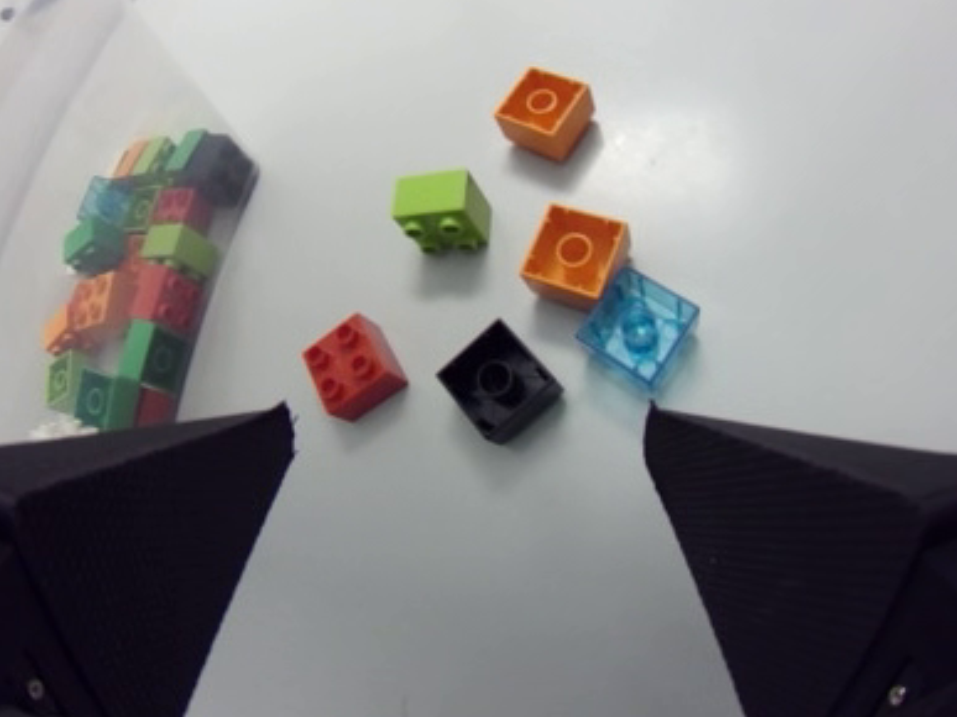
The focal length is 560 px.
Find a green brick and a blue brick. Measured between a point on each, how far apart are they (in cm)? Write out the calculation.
Green brick: at (436, 203), depth ~ 22.0 cm
Blue brick: at (634, 330), depth ~ 18.4 cm
Gap in the image plane ~ 8.3 cm
Depth gap = 22.0 - 18.4 = 3.6 cm
Distance = sqrt(gap in the image plane**2 + depth gap**2) = sqrt(8.3**2 + 3.6**2) = 9.0 cm
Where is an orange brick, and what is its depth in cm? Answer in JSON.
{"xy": [547, 107], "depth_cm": 23.3}
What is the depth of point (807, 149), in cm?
20.4
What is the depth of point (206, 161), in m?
0.28
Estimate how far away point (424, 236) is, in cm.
23.4
